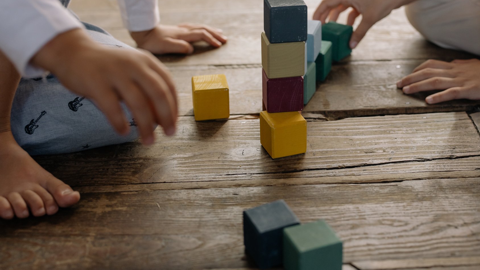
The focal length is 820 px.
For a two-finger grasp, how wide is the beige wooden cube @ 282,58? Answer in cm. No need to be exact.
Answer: 5 cm
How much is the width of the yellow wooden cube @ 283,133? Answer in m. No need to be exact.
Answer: 0.05 m
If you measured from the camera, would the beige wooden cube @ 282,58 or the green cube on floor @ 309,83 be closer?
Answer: The beige wooden cube
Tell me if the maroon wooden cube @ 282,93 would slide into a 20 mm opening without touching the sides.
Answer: No
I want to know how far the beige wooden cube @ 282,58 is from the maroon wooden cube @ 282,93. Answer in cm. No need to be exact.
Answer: 4 cm
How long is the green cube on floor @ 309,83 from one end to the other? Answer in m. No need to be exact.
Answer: 0.05 m
